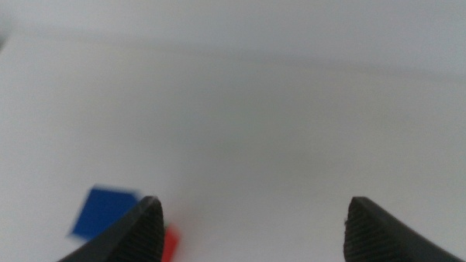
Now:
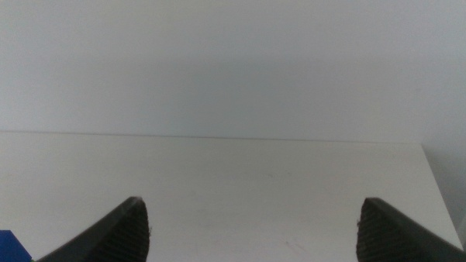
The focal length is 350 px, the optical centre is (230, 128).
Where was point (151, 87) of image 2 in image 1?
[246, 13]
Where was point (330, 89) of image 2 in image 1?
out of view
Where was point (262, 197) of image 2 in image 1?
[369, 149]
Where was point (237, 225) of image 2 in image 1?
[342, 180]
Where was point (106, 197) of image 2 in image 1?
[200, 134]
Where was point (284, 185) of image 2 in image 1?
[396, 137]
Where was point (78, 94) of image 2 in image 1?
[164, 16]
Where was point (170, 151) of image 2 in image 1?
[262, 85]
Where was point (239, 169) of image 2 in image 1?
[341, 112]
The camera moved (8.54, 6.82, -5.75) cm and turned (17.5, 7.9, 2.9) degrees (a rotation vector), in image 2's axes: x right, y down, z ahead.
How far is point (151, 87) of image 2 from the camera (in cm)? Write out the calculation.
Match in image 1: (246, 13)
Lens distortion: small
With the camera's turn undone = (246, 13) rotated by (-17.5, -7.9, -2.9) degrees = (195, 124)
Parallax in x = 195 - 151 = 44 px
Pixels from centre = 195 - 230 = -35 px
Depth = (focal length * move right - pixels from centre * move ahead) / parallax = (350 * 8.54 - (-35) * (-5.75)) / 44 = (2989 - 201.25) / 44 = 2787.75 / 44 = 63.4 cm
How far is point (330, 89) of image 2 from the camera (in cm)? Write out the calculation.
Match in image 1: out of view, so can't triangulate
Depth by eye ≈ 59.7 cm
